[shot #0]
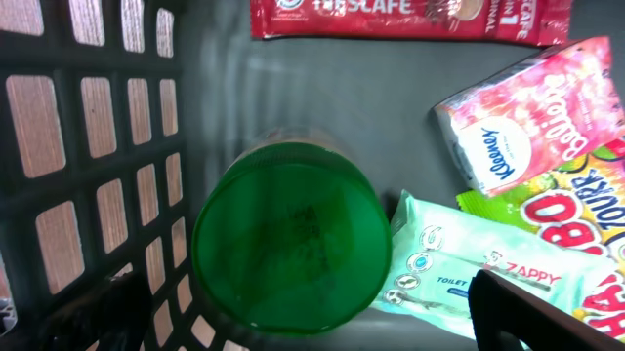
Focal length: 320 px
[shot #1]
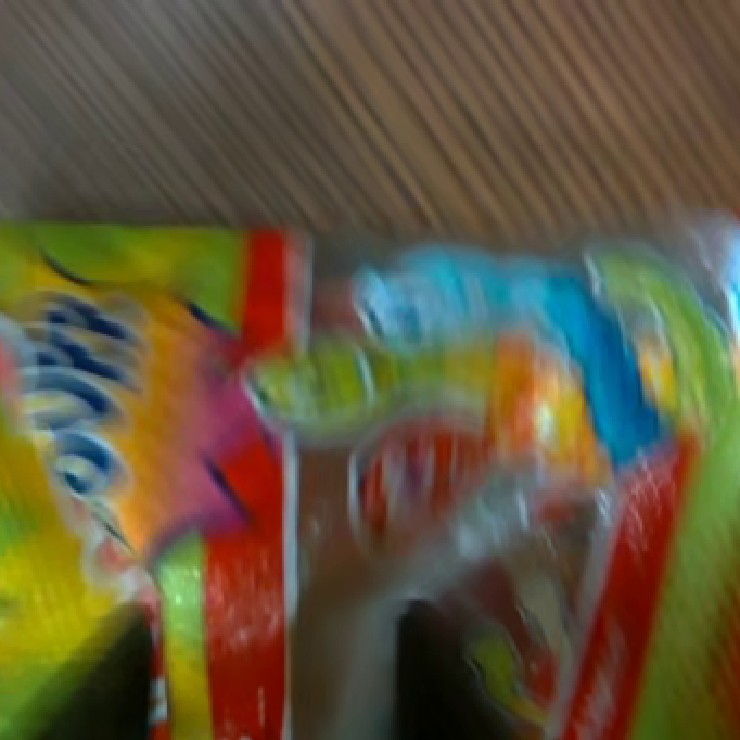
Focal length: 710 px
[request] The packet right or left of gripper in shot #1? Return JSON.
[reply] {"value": "right"}
